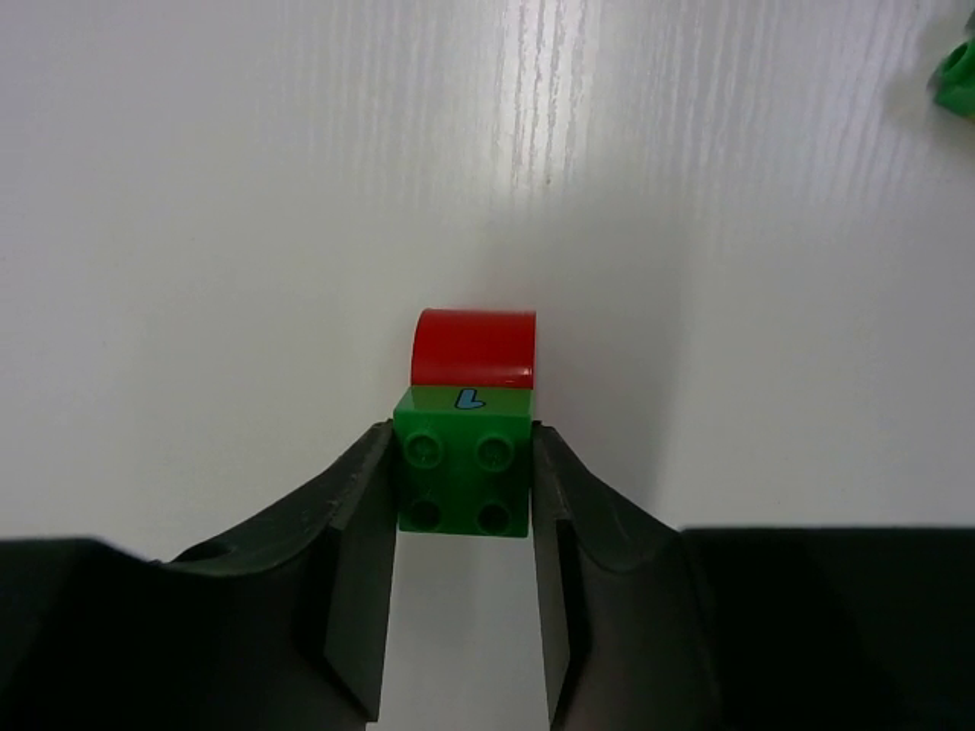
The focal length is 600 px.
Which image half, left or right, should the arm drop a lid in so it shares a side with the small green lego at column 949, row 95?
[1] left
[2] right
2

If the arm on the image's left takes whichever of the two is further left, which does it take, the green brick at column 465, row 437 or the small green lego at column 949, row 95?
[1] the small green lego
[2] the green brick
2

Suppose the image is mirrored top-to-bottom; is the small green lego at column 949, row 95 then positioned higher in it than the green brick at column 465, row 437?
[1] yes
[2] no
2

